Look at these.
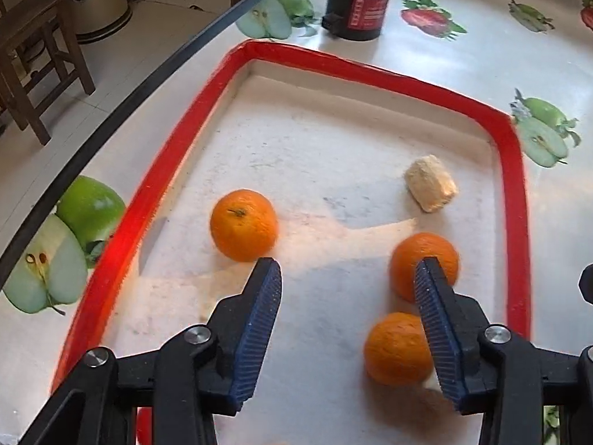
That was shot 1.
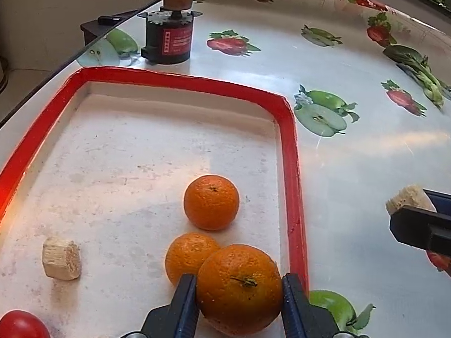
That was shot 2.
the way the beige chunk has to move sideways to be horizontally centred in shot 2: right.
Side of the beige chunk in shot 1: right.
